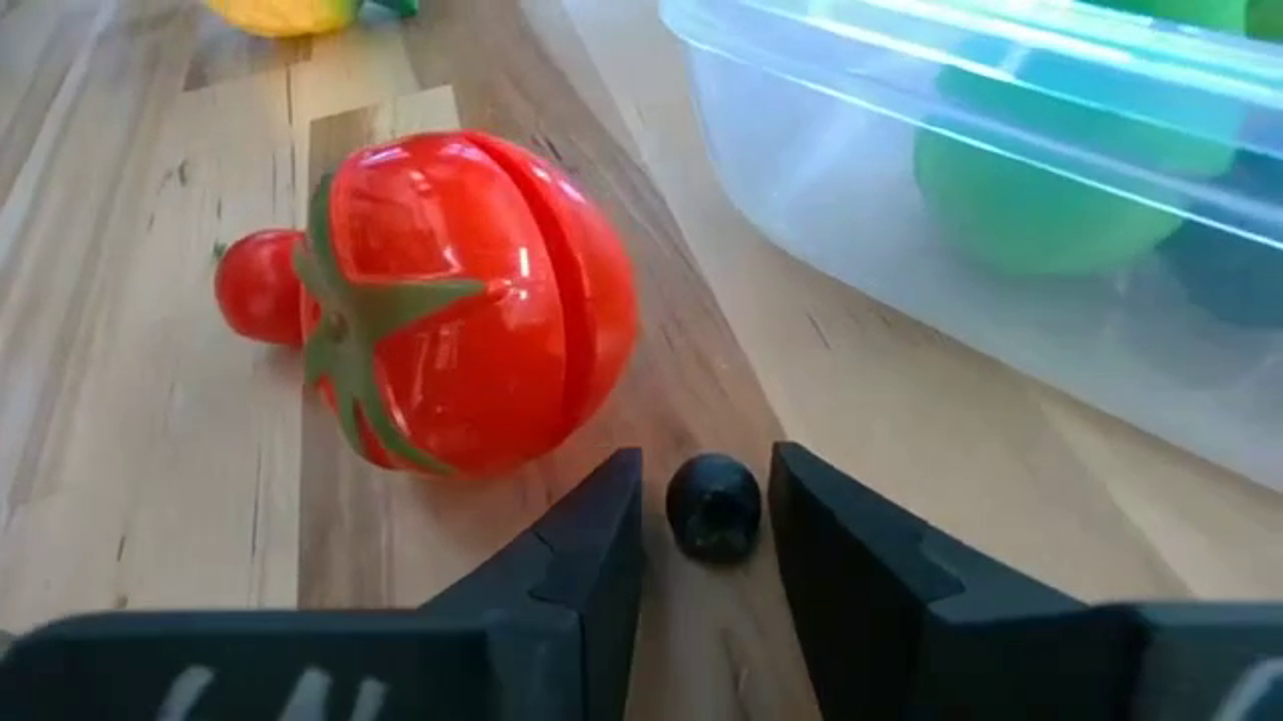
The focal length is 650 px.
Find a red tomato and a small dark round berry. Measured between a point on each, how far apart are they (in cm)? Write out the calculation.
Red tomato: at (255, 279), depth: about 12.7 cm
Small dark round berry: at (714, 493), depth: about 10.1 cm
Offset in the image plane: about 9.5 cm
Depth offset = 12.7 - 10.1 = 2.6 cm
Total distance = sqrt(offset in the image plane^2 + depth offset^2) = sqrt(9.5^2 + 2.6^2) = 9.8 cm
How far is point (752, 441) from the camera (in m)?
0.117
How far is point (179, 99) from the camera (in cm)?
21.3
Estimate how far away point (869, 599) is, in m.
0.069
